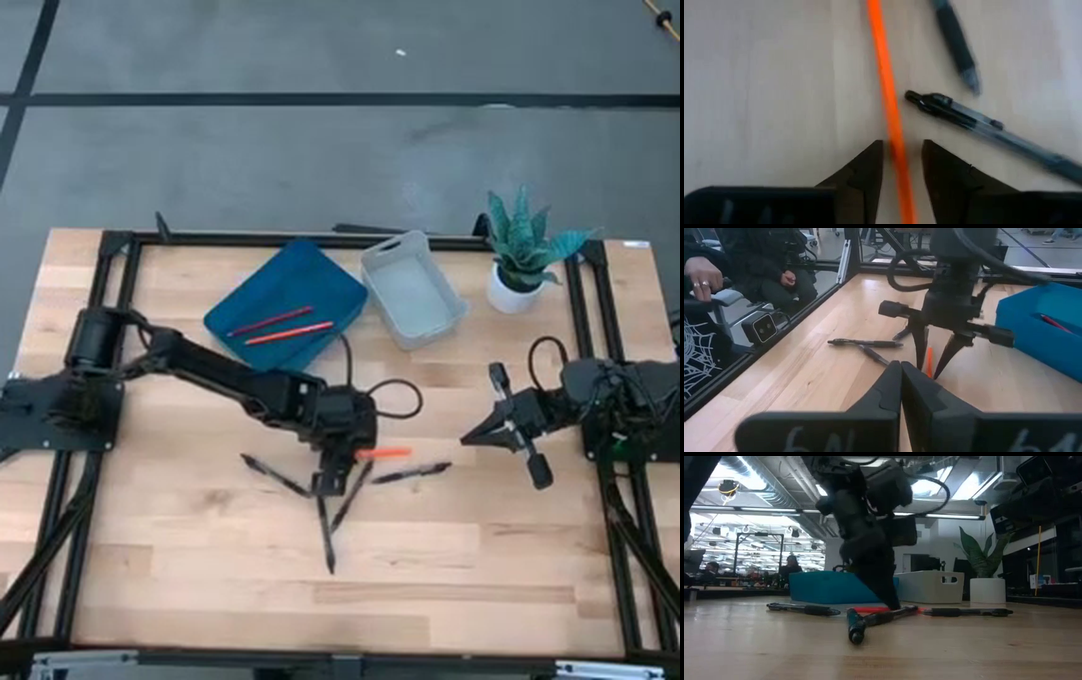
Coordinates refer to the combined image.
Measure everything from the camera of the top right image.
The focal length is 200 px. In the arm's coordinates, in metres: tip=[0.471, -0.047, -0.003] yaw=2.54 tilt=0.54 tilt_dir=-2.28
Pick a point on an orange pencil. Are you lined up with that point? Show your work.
Orange pencil: at (889, 112)
Where the gripper would land: (903, 149)
Offset right in the picture ≈ -0.009 m
Offset up in the picture ≈ 0.020 m
Picture right, in the arm's axes = (cos(yaw), sin(yaw)) = (cos(2.54), sin(2.54)) = (-0.824, 0.566)
Picture up, in the arm's axes = (-sin(yaw), cos(yaw)) = (-0.566, -0.824)
Move = offset right × picture right + offset up × picture up = -0.009 × (-0.824, 0.566) + 0.020 × (-0.566, -0.824) = (-0.004, -0.022) m
Target = tip + move = (0.471, -0.047) + (-0.004, -0.022) = (0.467, -0.069) m
Distance to move = √((-0.004)² + (-0.022)²) = 0.022 m
Lined up (within 0.02 m)? 0.022 ≥ 0.02, so no
